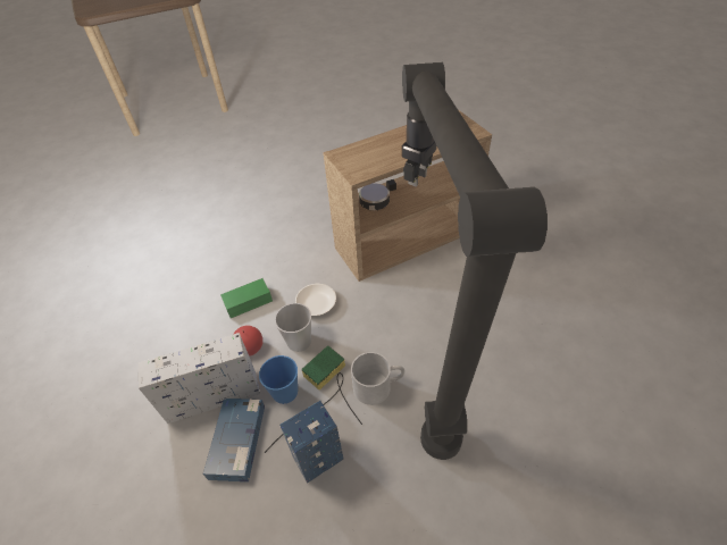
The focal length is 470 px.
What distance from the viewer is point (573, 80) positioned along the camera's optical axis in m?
2.126

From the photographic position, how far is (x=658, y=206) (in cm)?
154.3

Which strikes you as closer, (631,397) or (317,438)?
(317,438)

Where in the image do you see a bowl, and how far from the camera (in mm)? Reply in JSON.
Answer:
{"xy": [317, 298], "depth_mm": 1341}

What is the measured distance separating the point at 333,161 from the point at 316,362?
0.503 meters

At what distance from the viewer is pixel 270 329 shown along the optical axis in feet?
4.196

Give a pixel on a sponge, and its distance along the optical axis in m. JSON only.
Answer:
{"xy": [323, 367], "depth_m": 1.155}

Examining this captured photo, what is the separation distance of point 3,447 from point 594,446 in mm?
1336

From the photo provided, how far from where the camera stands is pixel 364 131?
1.918 meters

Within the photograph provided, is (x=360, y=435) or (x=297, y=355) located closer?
(x=360, y=435)

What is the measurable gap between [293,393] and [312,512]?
26.0cm

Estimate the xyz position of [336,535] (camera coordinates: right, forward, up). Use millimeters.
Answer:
(-53, 939, -523)

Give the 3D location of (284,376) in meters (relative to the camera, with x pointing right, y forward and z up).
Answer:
(-0.194, 1.157, -0.255)

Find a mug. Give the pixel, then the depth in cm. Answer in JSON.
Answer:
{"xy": [370, 375], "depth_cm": 116.9}

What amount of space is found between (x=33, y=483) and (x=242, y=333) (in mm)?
541

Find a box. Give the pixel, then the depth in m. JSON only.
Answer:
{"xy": [198, 378], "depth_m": 1.025}

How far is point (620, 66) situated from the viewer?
7.194 ft

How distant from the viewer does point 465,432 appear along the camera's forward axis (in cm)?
94.9

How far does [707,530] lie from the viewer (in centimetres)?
91.7

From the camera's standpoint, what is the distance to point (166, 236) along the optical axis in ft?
5.069

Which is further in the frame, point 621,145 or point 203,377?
point 621,145
